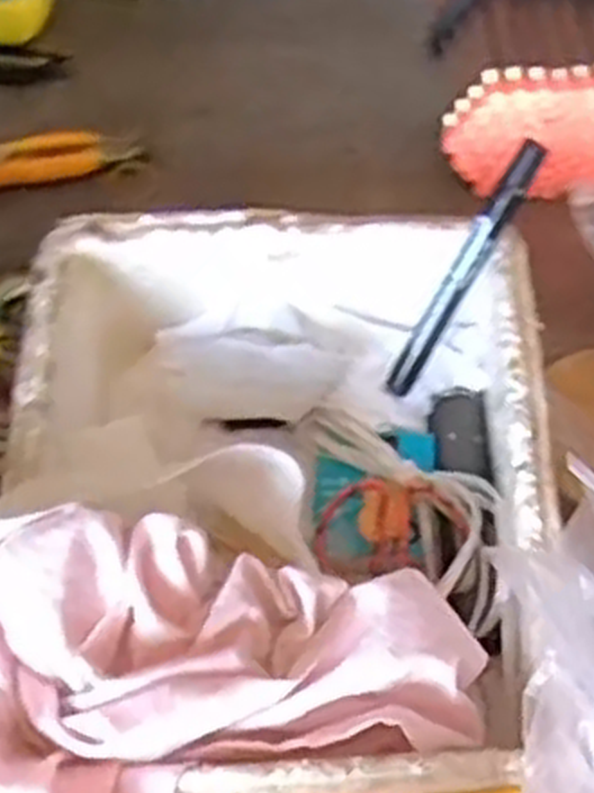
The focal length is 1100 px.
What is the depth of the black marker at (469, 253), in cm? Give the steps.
Edge pixels: (538, 145), (390, 394)
Physical size parallel to the image plane ≈ 14.1 cm
Apparent size = √((538 − 390)² + (394 − 145)²) = 290 px
Depth = focal length × physical size ÷ apparent size = 1100 × 14.1 ÷ 290 = 53.5 cm
